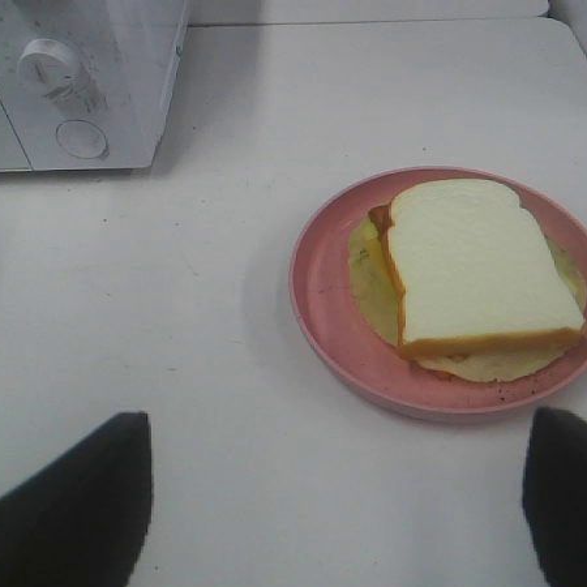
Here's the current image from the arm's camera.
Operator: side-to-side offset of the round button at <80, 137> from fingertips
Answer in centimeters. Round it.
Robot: left: 18 cm
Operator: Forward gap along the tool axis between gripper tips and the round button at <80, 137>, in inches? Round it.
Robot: 16 in
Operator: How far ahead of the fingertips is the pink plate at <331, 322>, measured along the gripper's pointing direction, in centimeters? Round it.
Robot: 29 cm
